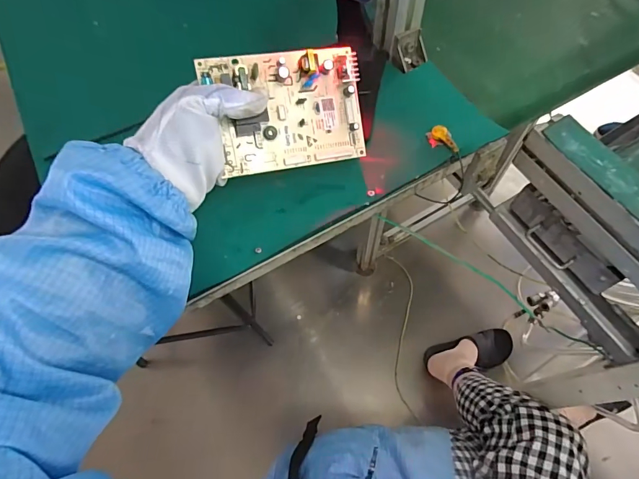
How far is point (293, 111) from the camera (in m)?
0.341
